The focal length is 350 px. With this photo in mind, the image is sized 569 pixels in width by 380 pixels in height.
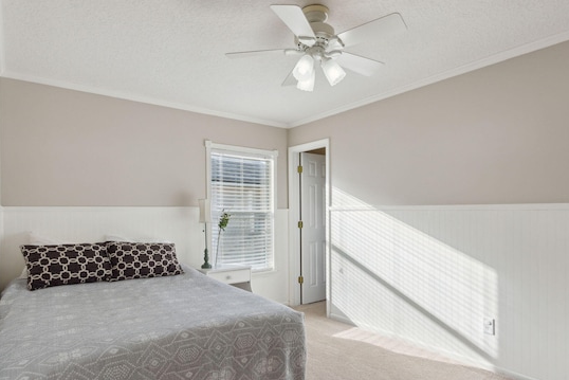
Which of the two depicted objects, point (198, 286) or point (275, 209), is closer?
point (198, 286)

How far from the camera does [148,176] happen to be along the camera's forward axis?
382 cm

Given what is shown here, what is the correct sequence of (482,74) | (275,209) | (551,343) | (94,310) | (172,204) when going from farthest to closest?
(275,209), (172,204), (482,74), (551,343), (94,310)

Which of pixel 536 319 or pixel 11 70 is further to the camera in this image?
pixel 11 70

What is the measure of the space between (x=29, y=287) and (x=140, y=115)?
1960mm

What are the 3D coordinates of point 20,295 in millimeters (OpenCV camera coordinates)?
(-1828, 733, 2421)

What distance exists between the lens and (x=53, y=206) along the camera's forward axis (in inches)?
130

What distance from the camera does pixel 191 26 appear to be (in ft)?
7.78

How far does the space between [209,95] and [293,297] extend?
9.35 ft

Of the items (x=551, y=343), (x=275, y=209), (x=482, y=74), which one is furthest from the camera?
(x=275, y=209)

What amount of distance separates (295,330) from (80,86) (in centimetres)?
307

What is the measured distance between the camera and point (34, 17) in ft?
7.41

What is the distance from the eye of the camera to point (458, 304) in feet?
9.92

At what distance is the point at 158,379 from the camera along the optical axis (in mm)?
1552

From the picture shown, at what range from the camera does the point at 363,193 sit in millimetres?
3887

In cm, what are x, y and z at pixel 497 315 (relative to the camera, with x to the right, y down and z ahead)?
(170, 100, 277)

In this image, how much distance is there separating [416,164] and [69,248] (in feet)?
10.5

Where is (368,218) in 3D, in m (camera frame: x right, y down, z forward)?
(0.91, 0.31, 3.82)

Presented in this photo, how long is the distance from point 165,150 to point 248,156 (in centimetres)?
107

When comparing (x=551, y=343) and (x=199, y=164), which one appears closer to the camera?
(x=551, y=343)

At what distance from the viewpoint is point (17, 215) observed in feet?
10.3

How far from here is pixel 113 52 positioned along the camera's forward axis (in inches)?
108

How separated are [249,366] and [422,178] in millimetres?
2370
